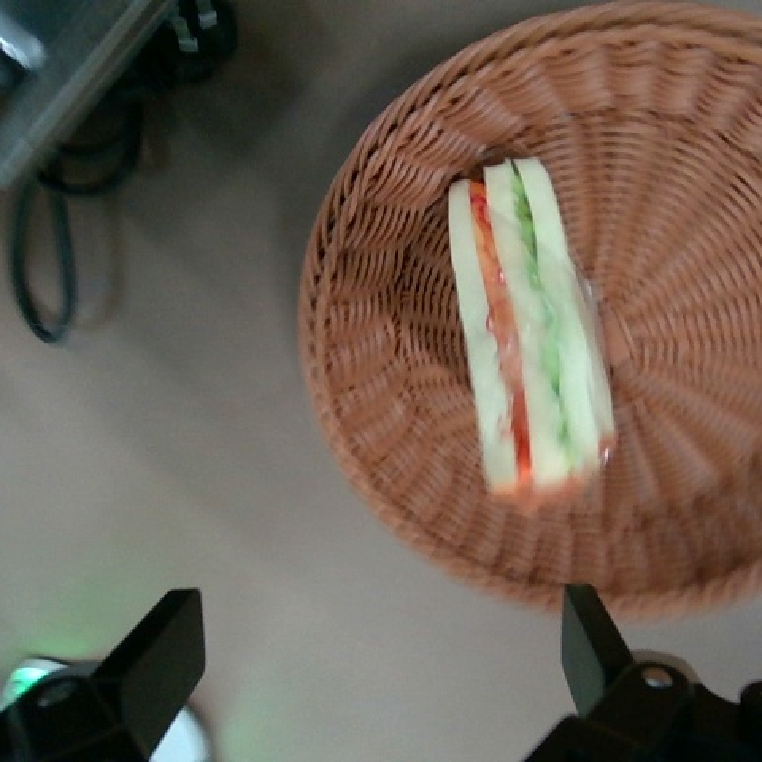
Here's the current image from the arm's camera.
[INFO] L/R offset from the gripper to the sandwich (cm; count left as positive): -4.1
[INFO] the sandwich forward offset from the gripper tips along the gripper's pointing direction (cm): 9.5
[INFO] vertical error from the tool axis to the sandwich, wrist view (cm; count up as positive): 4.2
